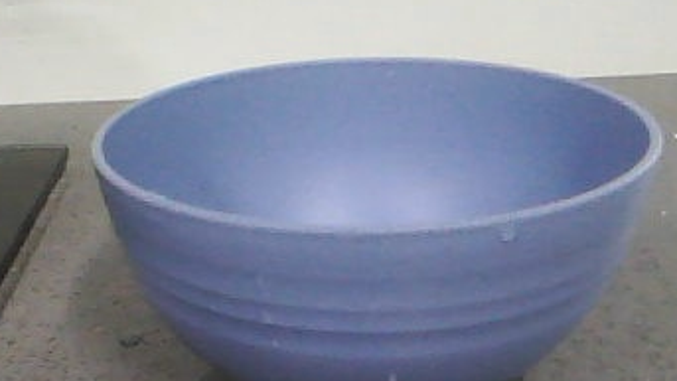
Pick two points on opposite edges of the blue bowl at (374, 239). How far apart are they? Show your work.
Actual size ≈ 12.0 cm
Edges: (121, 237), (628, 237)
Size in pixels = 628 − 121 = 507 px
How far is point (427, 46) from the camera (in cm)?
58.9
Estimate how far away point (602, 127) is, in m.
0.278
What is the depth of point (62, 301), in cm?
34.5
